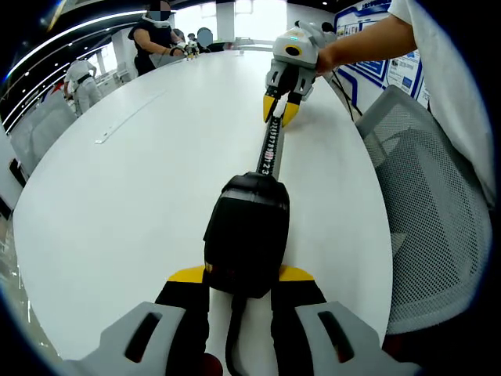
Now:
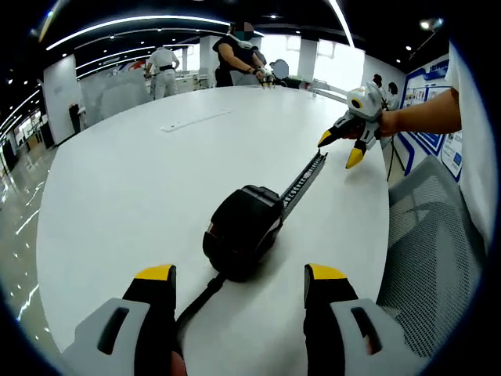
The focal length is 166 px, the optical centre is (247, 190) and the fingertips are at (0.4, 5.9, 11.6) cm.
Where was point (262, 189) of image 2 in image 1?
[250, 179]
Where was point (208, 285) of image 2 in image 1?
[232, 308]
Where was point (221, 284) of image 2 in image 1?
[244, 303]
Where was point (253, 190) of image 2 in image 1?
[244, 189]
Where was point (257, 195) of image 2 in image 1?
[253, 195]
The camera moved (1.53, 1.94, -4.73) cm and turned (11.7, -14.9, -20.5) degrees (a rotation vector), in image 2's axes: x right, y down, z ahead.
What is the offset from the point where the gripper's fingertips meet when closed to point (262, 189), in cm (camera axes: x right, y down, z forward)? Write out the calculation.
Same point in image 1: (250, 179)
Lens distortion: small
Corrected for the turn = (250, 179) rotated by (-11.7, 14.9, 20.5) degrees = (291, 223)
Shift in y = 223 - 189 = 34 px
Pixels from centre = 223 - 190 = 33 px
Depth = (focal length * move down - pixels from centre * move ahead) / shift = (166 * 1.94 - 33 * (-4.73)) / 34 = (322.04 - (-156.09)) / 34 = 478.13 / 34 = 14.1 cm
Right of the camera = (x - centre x) * depth / focal length = (262 - 247) * 14.1 / 166 = 1.3 cm
Down from the camera = (y - centre y) * depth / focal length = (189 - 190) * 14.1 / 166 = -0.1 cm
Offset = (right, down, depth) - fingertips = (1.3, -0.1, 14.1) - (0.4, 5.9, 11.6) = (0.9, -6.0, 2.5) cm
Between the fingers? no
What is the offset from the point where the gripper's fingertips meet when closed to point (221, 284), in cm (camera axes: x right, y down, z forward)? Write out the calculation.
Same point in image 1: (244, 303)
Lens distortion: large, but it has little effect on this depth
Corrected for the turn = (244, 303) rotated by (-11.7, 14.9, 20.5) degrees = (236, 358)
Shift in y = 358 - 284 = 74 px
Pixels from centre = 358 - 190 = 168 px
Depth = (focal length * move down - pixels from centre * move ahead) / shift = (166 * 1.94 - 168 * (-4.73)) / 74 = (322.04 - (-794.64)) / 74 = 1116.68 / 74 = 15.1 cm
Right of the camera ~ -2.7 cm
Down from the camera ~ 9.8 cm
Offset = (right, down, depth) - fingertips = (-2.7, 9.8, 15.1) - (0.4, 5.9, 11.6) = (-3.1, 3.9, 3.5) cm
Between the fingers? no
